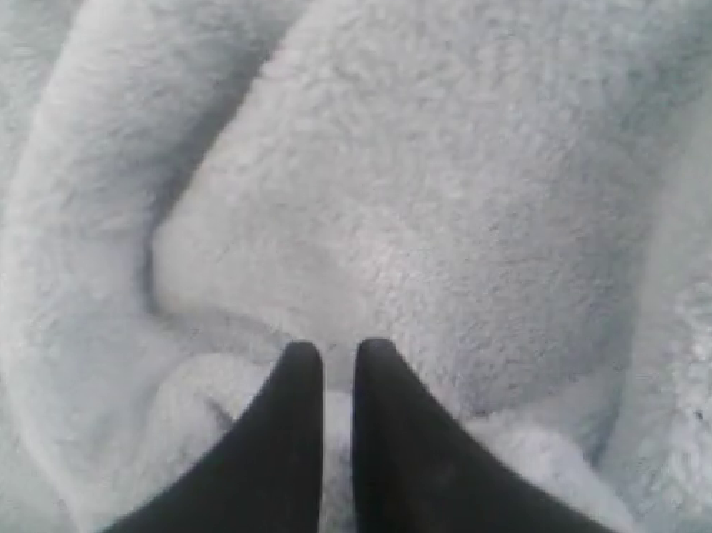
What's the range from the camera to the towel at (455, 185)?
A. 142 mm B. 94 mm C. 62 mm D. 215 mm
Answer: A
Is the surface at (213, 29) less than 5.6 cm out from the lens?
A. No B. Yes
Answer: A
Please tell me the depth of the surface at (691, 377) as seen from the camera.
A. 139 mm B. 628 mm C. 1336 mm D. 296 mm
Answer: A
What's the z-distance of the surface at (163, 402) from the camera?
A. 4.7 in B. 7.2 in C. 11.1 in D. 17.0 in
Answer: B
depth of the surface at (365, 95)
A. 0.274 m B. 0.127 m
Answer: B
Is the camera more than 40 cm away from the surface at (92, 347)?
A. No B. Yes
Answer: A
